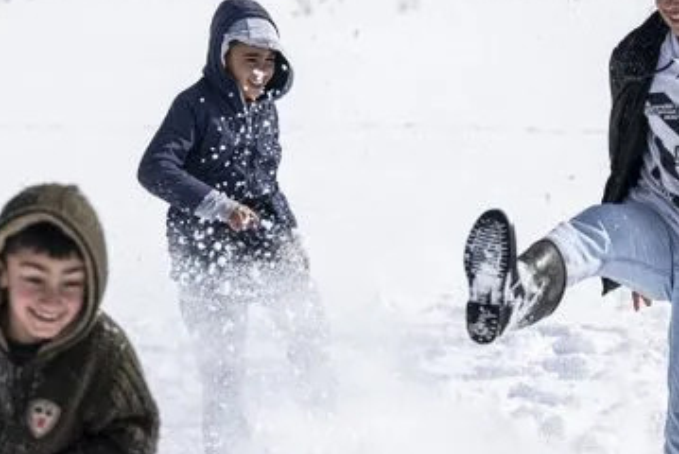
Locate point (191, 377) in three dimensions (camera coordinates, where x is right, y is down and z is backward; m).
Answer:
(-0.62, 0.63, -6.37)

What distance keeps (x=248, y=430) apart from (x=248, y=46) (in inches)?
49.3

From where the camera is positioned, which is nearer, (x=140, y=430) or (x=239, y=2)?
(x=140, y=430)

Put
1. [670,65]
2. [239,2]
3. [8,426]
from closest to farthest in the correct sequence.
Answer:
[8,426], [670,65], [239,2]

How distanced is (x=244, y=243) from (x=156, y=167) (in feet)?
1.24

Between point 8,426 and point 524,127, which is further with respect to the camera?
point 524,127

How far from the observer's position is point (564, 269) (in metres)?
3.72

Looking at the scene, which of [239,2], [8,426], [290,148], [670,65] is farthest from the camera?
[290,148]

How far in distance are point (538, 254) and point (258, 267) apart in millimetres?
1355

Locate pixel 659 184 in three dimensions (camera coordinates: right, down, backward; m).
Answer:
(0.83, -0.11, -3.96)

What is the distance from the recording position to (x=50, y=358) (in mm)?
2577

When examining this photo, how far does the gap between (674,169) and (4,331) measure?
6.38 ft

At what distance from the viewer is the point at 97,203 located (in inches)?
392

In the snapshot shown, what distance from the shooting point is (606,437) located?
5629 mm

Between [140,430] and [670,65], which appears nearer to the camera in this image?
[140,430]

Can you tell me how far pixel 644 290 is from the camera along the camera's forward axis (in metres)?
3.96

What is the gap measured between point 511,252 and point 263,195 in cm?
150

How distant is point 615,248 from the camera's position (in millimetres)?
3831

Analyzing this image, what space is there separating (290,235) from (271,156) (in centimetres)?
27

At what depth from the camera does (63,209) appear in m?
2.45

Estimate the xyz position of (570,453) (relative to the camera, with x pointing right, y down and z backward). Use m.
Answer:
(0.83, 0.81, -5.46)

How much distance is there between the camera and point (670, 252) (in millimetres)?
3915

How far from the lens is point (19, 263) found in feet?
8.18
